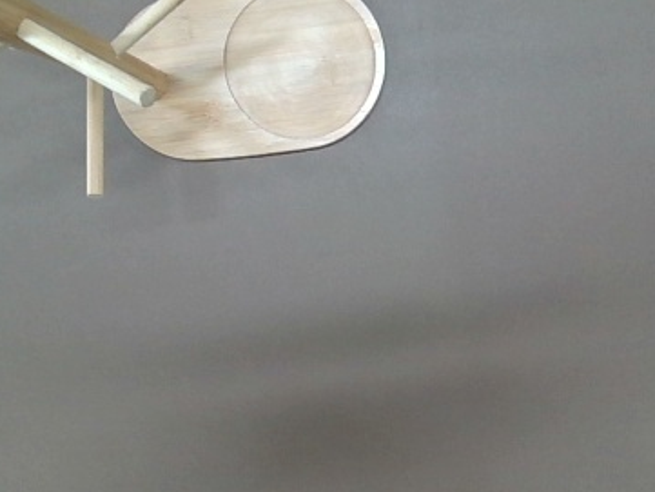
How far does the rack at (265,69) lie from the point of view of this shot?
22.3 inches

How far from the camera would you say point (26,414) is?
24.2 inches

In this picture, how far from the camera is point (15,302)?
23.8 inches

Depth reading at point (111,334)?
23.8 inches

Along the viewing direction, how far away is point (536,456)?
23.4 inches

